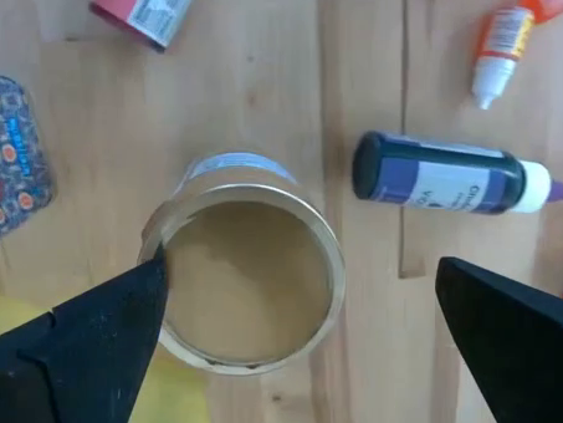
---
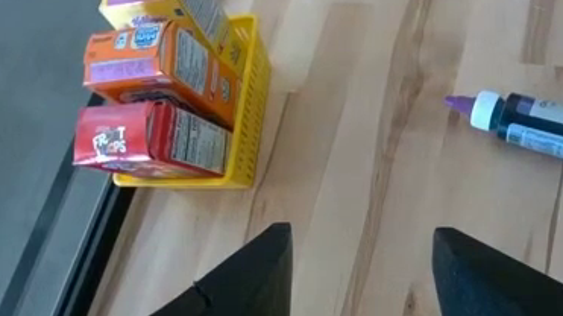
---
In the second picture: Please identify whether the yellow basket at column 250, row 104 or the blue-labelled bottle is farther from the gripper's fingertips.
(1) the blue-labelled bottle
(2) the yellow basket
2
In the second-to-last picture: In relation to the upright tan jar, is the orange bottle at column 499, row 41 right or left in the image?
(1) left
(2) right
2
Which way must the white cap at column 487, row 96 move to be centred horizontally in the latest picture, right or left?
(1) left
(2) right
1
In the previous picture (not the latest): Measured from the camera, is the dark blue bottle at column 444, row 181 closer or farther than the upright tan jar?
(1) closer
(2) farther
2
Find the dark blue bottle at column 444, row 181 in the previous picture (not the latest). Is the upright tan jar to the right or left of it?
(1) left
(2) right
1
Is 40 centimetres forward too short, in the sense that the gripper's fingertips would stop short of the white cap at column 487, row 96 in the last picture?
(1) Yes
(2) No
2
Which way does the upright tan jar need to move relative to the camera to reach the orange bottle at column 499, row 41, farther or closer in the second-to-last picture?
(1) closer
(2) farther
2
